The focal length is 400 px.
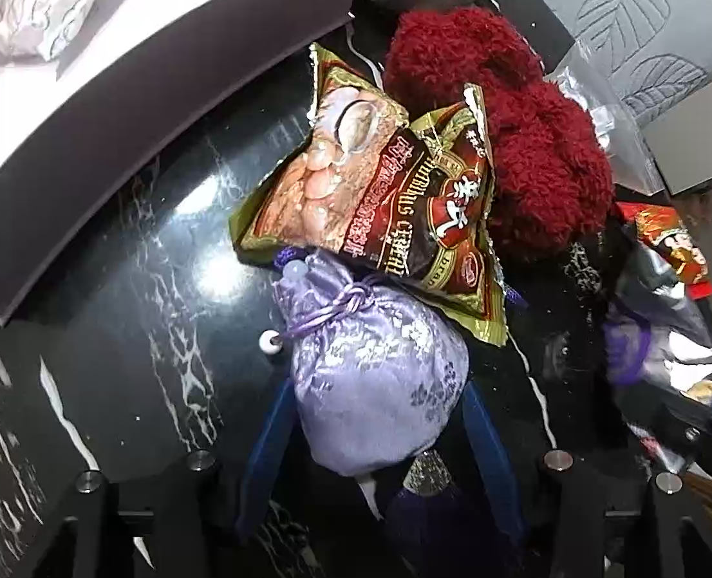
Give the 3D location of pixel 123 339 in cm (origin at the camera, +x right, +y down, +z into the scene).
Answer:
(-9.2, 2.0, 13.6)

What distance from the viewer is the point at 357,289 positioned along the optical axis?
0.387ft

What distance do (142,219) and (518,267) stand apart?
170mm

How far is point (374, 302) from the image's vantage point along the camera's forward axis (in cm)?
11.7

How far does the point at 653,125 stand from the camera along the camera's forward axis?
1100mm

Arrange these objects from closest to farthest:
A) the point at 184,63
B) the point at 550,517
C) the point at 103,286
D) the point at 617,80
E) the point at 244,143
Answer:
the point at 550,517
the point at 184,63
the point at 103,286
the point at 244,143
the point at 617,80

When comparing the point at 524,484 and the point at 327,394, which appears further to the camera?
the point at 327,394

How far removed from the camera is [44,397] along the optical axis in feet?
0.41

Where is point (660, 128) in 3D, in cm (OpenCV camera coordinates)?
(115.3, -61.0, 108.0)

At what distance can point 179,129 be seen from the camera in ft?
0.45

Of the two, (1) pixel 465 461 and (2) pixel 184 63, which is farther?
(1) pixel 465 461

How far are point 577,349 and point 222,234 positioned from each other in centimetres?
17.8

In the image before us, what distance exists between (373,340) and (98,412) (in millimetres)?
116

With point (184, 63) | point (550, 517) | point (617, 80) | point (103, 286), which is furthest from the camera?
point (617, 80)

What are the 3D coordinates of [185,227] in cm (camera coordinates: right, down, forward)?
(-6.9, -2.4, 14.8)

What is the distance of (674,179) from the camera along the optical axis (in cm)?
114.6

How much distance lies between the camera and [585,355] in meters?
0.18

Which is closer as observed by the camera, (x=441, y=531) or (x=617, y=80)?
(x=441, y=531)

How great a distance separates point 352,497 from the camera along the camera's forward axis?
0.477 feet

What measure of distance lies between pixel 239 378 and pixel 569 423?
15.9cm

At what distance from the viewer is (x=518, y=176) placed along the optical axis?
5.17 inches

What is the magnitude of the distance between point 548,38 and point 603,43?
5.53 inches

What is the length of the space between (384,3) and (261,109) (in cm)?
9.2
